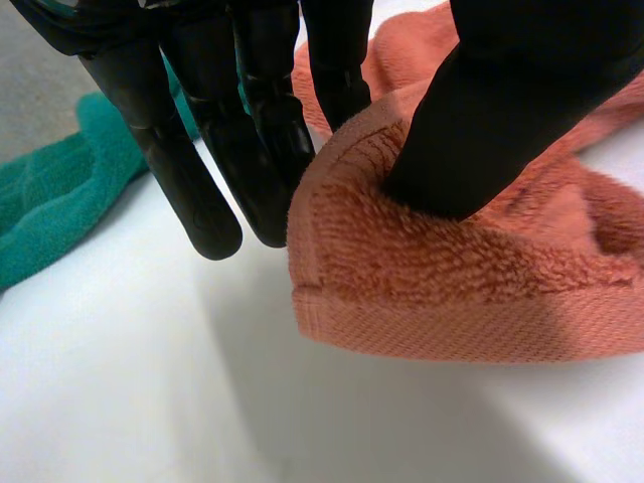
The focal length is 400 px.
nearer the camera, pixel [29, 58] or pixel [18, 193] ... Pixel [18, 193]
nearer the camera, pixel [204, 411] or pixel [102, 311] ... Pixel [204, 411]
nearer the camera, pixel [26, 32] or pixel [451, 459] ... Pixel [451, 459]
measured depth of pixel [135, 457] ... 0.152 metres
direct distance pixel [102, 311]–pixel [29, 58] ... 0.448 metres
